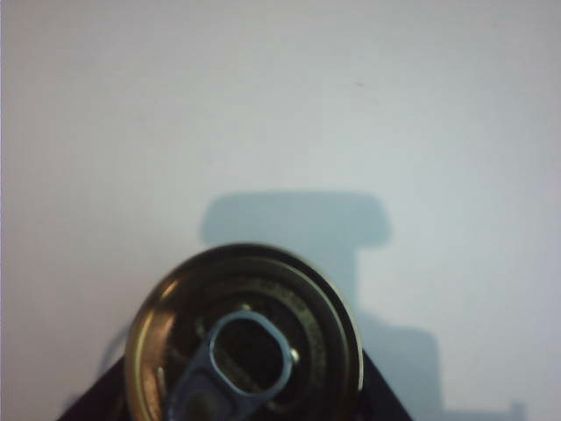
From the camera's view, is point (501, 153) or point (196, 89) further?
point (196, 89)

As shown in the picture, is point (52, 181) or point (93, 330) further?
point (52, 181)

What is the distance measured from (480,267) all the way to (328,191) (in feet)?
0.24

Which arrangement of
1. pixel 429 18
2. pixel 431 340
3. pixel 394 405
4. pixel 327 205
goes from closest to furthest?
pixel 394 405 < pixel 431 340 < pixel 327 205 < pixel 429 18

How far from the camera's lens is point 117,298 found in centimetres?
18.1

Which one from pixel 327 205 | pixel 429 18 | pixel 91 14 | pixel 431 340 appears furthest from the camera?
pixel 91 14

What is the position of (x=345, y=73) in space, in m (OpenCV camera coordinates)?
(0.031, -0.069, 0.202)

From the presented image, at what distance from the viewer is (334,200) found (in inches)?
7.23

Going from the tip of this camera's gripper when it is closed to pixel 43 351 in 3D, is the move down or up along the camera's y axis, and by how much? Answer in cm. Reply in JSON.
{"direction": "down", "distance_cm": 2.6}

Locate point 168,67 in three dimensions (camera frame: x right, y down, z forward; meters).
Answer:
(-0.063, -0.076, 0.215)

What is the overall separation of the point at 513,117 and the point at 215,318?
16.8cm

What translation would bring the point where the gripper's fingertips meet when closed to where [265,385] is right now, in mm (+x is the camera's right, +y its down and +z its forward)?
(4, 2, -7)

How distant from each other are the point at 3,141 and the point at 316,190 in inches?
6.65

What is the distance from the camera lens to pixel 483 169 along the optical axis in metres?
0.18

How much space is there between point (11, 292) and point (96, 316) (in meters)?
0.04

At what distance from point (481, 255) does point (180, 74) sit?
0.564 ft

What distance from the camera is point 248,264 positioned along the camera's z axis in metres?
0.09

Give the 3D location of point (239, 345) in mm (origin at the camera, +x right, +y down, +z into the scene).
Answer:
(-10, 31, 91)

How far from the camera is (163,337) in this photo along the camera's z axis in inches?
3.61

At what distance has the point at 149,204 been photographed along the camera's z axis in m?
0.19

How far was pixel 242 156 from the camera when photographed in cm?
19.5

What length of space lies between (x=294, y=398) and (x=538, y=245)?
134 mm

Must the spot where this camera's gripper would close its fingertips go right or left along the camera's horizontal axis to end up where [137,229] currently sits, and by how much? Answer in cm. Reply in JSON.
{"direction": "left", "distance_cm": 6.2}

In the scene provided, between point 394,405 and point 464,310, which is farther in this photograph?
point 464,310

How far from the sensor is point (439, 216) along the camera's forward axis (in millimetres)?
176

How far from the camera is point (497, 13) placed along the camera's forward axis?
0.20 m

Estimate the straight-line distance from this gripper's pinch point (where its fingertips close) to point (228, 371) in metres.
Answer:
0.007
